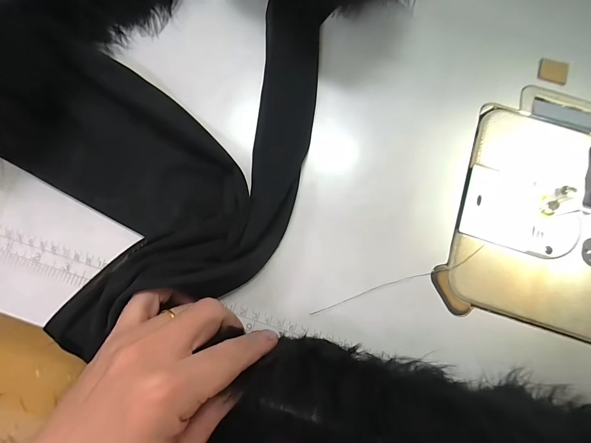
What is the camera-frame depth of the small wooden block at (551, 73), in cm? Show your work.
Edge pixels: (538, 68), (568, 75)
Real span parallel to the image plane ≈ 2.9 cm
Span in pixels = √((568 − 538)² + (75 − 68)²) = 31 px
Focal length ≈ 310 px
Distance from the camera = focal length × real span ÷ span in pixels = 310 × 2.9 ÷ 31 = 29.0 cm
